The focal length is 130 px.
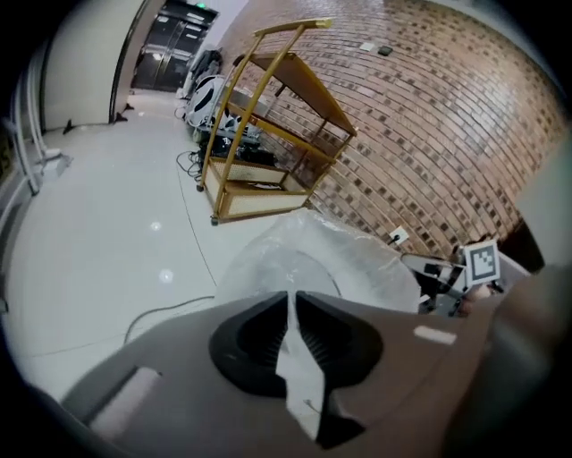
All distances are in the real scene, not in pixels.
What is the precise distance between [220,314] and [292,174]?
107.9 centimetres

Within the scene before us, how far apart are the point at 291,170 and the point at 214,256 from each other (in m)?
0.849

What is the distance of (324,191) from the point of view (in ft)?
3.113

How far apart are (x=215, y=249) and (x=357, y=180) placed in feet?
2.880

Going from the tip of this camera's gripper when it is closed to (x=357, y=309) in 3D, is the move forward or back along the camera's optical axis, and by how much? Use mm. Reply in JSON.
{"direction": "back", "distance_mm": 38}

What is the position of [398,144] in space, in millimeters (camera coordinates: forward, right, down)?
(587, 632, -483)

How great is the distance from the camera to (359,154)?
0.745 meters

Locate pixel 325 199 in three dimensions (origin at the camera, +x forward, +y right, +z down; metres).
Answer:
(0.956, 0.263, -0.206)

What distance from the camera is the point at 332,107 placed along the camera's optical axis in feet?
1.517

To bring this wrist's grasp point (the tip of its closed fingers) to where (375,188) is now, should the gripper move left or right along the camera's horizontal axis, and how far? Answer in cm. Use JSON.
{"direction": "right", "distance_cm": 51.9}

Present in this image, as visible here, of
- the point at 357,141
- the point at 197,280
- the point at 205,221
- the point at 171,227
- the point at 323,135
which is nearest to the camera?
the point at 197,280

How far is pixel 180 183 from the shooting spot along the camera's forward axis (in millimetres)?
601

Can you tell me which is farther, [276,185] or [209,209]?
[276,185]

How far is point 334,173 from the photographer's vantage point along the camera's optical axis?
87.7 centimetres

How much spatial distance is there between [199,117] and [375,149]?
1.283m

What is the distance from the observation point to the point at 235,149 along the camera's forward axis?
38.3 centimetres

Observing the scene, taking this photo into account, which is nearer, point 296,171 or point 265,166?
point 265,166

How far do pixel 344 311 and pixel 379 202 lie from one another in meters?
0.862

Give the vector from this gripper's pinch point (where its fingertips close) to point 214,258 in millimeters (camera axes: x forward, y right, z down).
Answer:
(358, -296, 68)

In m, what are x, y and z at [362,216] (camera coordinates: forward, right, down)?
(0.814, 0.472, -0.067)

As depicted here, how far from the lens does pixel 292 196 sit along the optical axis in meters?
0.811

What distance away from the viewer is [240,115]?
34.1cm

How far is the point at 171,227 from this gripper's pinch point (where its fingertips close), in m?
0.588

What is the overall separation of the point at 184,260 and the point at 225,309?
47.1 centimetres

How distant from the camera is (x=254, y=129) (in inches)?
45.26

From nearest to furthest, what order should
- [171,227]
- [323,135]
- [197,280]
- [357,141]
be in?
1. [197,280]
2. [171,227]
3. [357,141]
4. [323,135]
